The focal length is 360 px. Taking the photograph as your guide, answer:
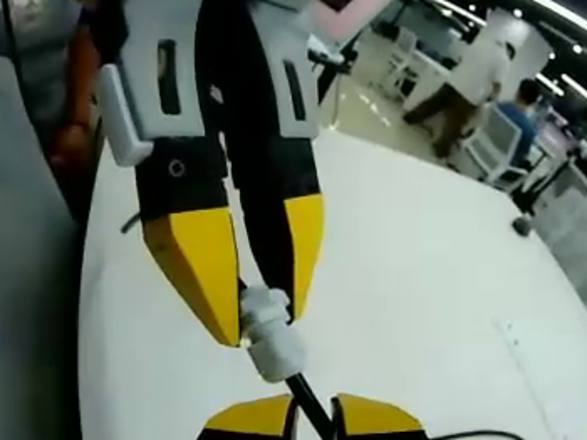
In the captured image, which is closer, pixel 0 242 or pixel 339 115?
pixel 0 242

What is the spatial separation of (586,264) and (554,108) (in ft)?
9.81

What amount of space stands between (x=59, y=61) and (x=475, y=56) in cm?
361.4

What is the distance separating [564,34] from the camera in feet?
11.95

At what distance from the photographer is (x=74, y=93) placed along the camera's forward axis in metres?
0.62

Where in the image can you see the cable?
(314,408)

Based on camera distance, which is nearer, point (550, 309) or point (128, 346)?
point (128, 346)

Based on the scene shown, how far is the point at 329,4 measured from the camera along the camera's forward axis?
0.64 metres

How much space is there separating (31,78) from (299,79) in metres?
0.63

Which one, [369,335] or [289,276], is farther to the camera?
[369,335]

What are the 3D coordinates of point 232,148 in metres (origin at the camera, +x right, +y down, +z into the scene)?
(-0.026, -0.030, 0.146)

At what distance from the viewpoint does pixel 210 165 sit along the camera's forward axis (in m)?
0.11

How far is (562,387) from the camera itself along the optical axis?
0.46 meters

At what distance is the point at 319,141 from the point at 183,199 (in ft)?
1.92

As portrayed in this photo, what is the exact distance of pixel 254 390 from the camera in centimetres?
27.0

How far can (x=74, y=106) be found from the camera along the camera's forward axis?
0.64m

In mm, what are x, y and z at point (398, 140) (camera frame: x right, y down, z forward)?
(1026, -785, 3320)

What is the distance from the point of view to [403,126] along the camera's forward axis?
3738 mm
